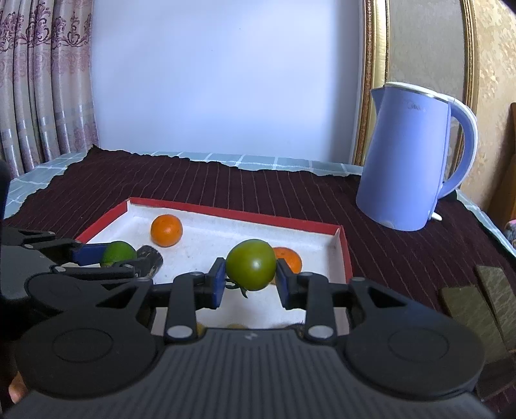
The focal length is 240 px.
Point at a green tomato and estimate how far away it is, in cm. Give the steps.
Pixel: (251, 264)
Edge pixels: (250, 238), (250, 291)
Size in the image = 291 - 238 = 53 px
Actual size: about 3.1 cm
Distance from the camera = focal length * actual size / size in the image = 240 * 3.1 / 53 = 14.0 cm
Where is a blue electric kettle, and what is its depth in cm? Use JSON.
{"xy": [410, 158], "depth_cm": 30.7}
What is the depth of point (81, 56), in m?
0.82
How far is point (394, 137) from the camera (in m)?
0.31
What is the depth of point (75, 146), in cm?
97.7
